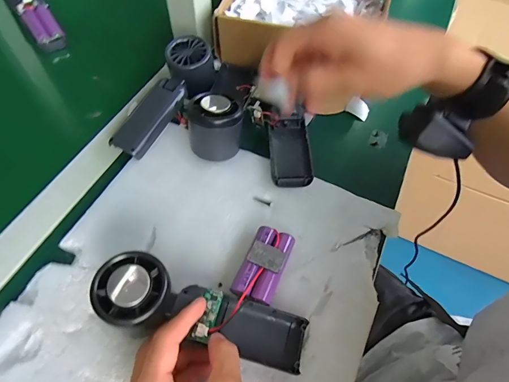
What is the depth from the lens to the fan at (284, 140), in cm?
36.3
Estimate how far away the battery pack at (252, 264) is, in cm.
30.9
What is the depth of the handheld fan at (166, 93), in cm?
39.8
